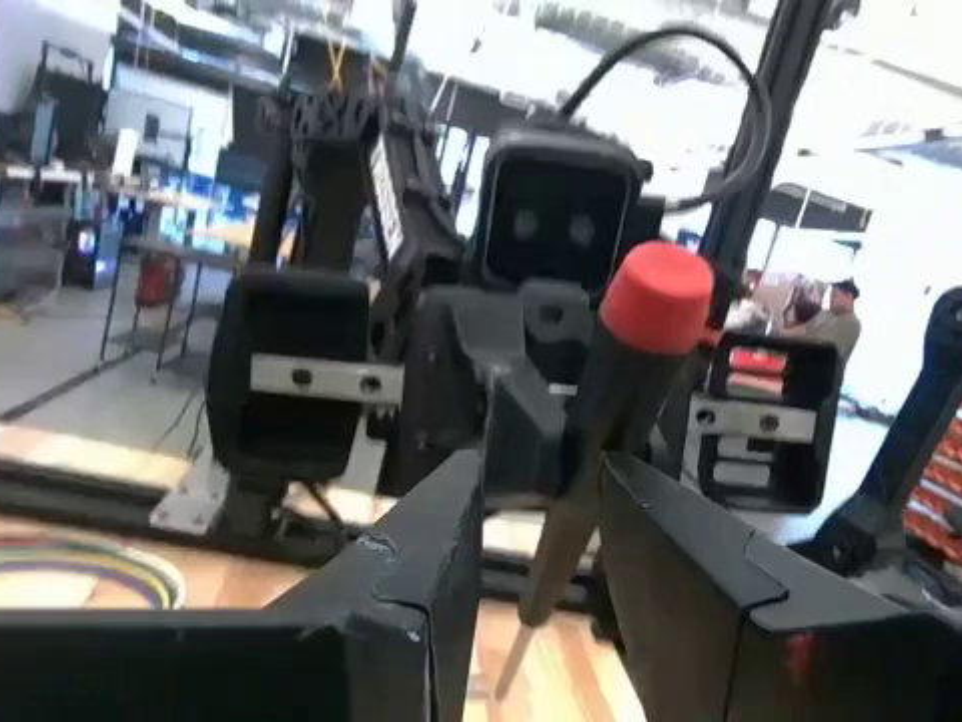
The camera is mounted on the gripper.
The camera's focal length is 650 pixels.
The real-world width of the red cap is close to 1.4 centimeters.
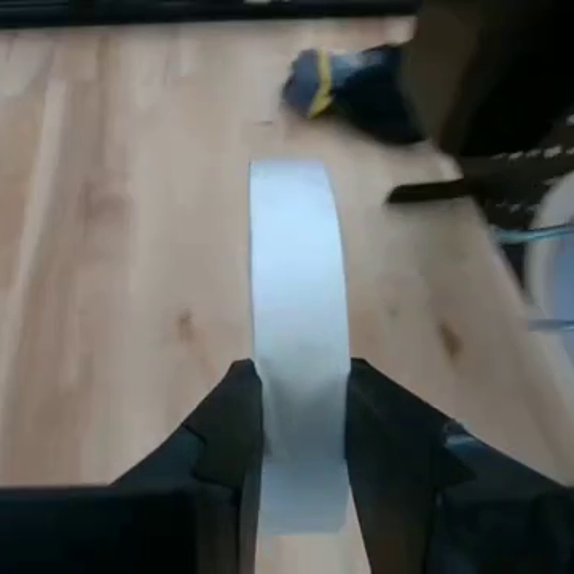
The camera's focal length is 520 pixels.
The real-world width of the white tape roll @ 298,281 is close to 1.8 centimeters.
